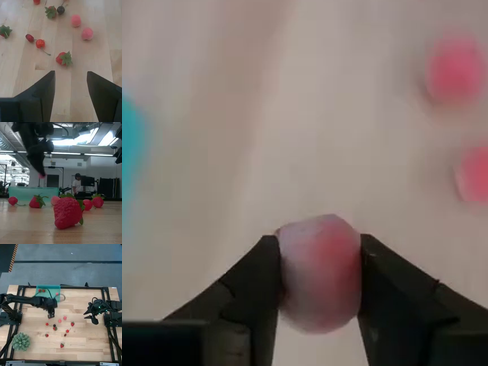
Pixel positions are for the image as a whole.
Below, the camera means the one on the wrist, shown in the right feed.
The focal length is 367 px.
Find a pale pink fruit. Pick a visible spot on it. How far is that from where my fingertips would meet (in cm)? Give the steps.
Where the fingertips would meet: at (317, 255), depth ≈ 11.0 cm
Pale pink fruit: at (316, 271), depth ≈ 8.9 cm
Ahead = object depth - fingertip depth = 8.9 - 11.0 = -2.1 cm
Right of the fingertips ≈ -0.2 cm
Down from the fingertips ≈ 0.0 cm
Distance = √(ahead² + right² + down²) = √((-2.1)² + (-0.2)² + 0.0²) = 2.1 cm
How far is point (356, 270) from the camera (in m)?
0.093
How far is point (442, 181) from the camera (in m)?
0.204
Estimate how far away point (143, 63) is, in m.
0.225
